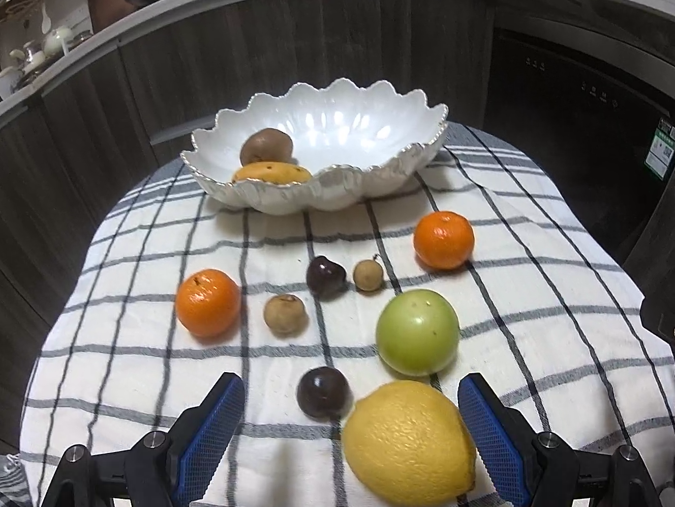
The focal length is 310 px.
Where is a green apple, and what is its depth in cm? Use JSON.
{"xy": [416, 338], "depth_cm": 15.4}
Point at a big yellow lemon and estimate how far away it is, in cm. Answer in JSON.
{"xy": [408, 443], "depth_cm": 10.8}
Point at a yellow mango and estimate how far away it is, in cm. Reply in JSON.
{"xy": [270, 171], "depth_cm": 25.6}
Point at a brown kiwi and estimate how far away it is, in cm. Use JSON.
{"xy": [266, 144], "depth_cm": 29.3}
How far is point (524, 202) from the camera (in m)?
0.288
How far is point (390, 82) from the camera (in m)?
0.703
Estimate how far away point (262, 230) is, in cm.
28.0
